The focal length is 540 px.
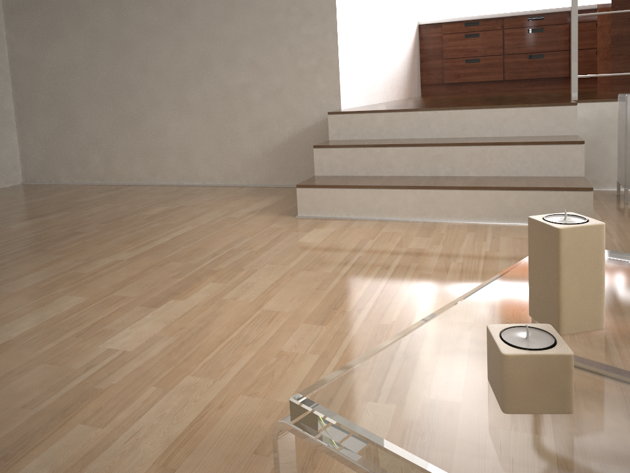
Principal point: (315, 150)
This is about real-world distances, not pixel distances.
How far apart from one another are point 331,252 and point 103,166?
239 cm

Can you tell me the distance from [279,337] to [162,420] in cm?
36

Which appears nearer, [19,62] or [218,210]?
[218,210]

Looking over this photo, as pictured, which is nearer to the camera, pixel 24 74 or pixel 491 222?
pixel 491 222

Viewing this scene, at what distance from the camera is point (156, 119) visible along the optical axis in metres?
3.54

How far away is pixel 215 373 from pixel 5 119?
3495 millimetres

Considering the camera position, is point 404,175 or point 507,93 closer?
point 404,175

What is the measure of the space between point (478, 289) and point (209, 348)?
0.67m

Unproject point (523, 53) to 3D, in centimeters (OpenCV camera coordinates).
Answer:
(212, -98, 550)

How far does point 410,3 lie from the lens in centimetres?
535

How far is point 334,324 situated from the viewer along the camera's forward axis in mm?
1308

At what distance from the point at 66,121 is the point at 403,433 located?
380cm

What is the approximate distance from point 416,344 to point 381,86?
11.5 feet

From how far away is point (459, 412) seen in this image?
0.52 metres

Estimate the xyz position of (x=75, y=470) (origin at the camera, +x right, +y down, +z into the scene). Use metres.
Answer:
(-0.37, 0.50, 0.84)

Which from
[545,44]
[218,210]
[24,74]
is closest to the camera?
[218,210]

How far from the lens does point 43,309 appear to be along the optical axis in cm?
151

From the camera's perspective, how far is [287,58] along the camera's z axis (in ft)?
10.4

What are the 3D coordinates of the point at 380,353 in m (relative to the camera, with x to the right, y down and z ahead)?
(0.08, 0.24, 0.64)

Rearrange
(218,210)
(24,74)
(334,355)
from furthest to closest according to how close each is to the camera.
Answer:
(24,74) → (218,210) → (334,355)

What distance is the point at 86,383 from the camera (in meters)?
1.10

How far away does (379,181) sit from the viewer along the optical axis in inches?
94.8

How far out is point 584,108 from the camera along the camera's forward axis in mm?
2677
